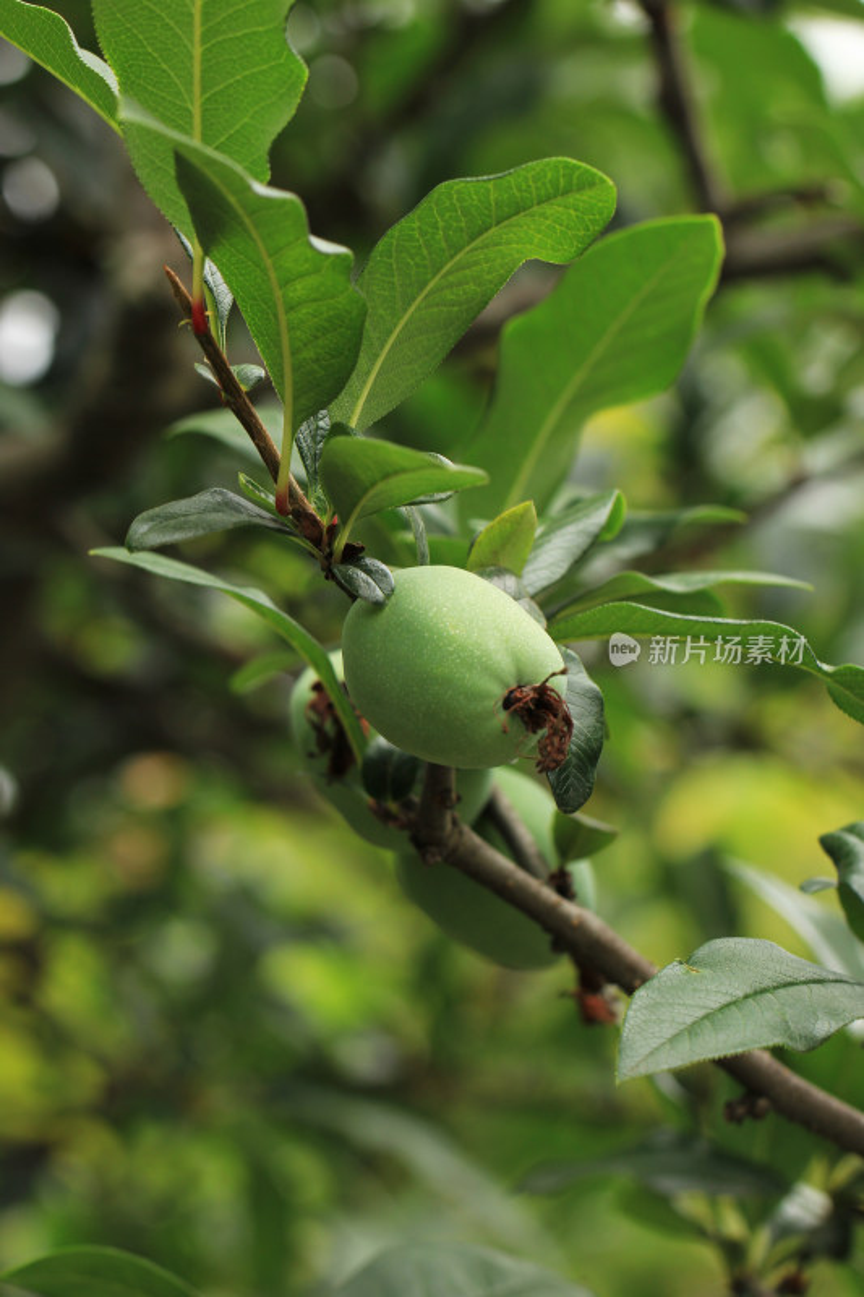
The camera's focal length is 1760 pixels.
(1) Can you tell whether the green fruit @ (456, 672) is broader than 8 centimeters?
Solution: no
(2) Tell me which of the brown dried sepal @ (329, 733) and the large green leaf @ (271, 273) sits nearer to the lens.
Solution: the large green leaf
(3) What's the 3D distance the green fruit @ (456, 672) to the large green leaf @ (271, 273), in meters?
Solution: 0.078 meters
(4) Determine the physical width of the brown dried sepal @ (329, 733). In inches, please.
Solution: 0.4 inches
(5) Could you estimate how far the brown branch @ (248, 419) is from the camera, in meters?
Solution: 0.321 meters
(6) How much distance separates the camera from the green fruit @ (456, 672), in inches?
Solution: 12.1 inches
